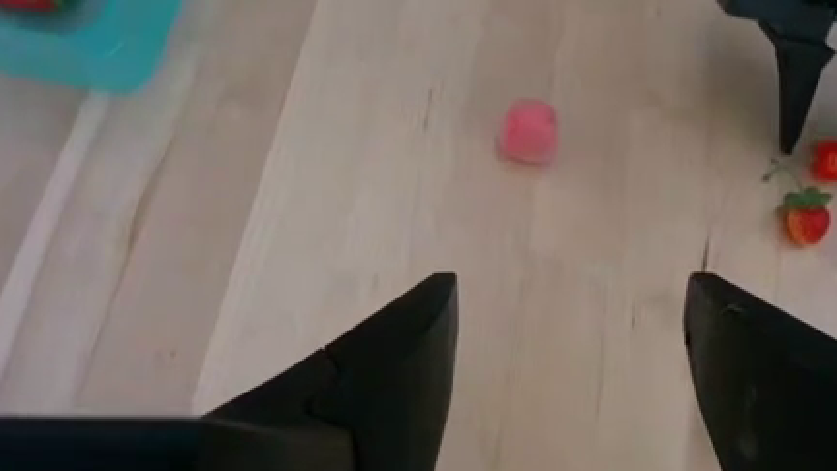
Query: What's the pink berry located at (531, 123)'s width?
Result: About 3.0cm
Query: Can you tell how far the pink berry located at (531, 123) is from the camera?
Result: About 32.4cm
